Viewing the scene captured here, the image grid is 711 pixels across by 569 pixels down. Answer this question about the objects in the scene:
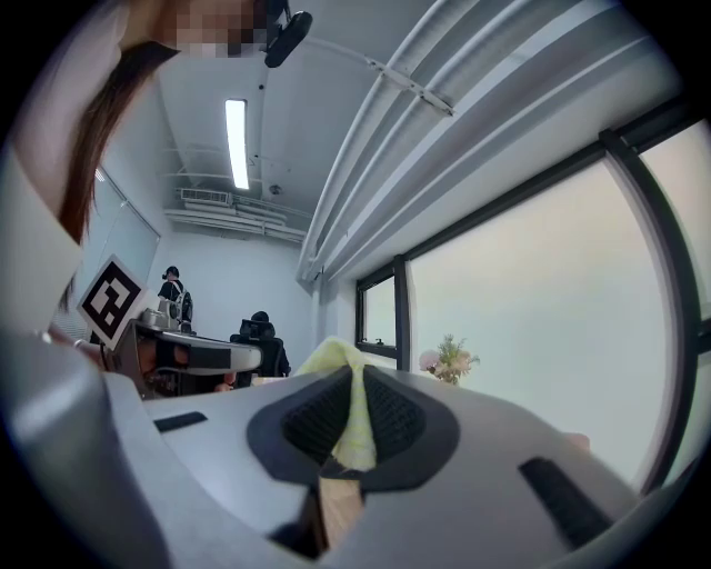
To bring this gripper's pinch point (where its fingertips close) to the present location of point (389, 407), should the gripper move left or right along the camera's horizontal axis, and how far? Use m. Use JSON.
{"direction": "right", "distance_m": 0.024}

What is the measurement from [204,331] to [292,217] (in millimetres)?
2556

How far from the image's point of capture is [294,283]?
299.3cm

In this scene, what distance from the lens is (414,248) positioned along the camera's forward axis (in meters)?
1.423

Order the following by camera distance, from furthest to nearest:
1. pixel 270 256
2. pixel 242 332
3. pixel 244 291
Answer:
pixel 270 256
pixel 244 291
pixel 242 332

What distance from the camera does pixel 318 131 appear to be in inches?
63.30

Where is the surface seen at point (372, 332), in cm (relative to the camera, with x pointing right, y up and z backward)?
(17.1, -61.7, -201.8)

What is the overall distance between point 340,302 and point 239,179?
2120 millimetres

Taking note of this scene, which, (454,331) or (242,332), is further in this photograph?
(242,332)

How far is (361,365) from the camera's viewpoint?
10.8 cm

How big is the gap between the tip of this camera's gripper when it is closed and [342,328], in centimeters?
215.0

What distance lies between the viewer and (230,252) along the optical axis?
2.614m

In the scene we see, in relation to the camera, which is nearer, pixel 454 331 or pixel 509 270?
pixel 509 270

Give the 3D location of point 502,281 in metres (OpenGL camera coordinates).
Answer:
(0.800, 0.007, -0.766)

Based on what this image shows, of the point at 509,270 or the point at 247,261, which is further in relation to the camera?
the point at 247,261

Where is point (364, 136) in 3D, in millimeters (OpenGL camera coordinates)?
(31, 741, -686)

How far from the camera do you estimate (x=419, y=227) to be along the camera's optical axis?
1.120 m

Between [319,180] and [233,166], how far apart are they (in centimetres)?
125.7

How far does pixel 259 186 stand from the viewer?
2.349m

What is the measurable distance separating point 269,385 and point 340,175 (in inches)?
44.66

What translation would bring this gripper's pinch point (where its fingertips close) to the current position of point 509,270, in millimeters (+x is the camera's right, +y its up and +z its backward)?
(831, 121, -630)

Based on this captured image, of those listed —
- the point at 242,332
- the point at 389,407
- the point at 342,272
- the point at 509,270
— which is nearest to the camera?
the point at 389,407

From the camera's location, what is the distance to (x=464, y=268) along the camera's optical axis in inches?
39.82

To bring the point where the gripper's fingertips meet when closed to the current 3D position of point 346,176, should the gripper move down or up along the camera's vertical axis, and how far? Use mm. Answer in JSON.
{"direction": "up", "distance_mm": 723}

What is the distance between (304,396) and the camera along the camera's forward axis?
0.064m

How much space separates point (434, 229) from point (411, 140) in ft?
2.066

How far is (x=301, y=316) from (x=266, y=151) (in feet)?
8.679
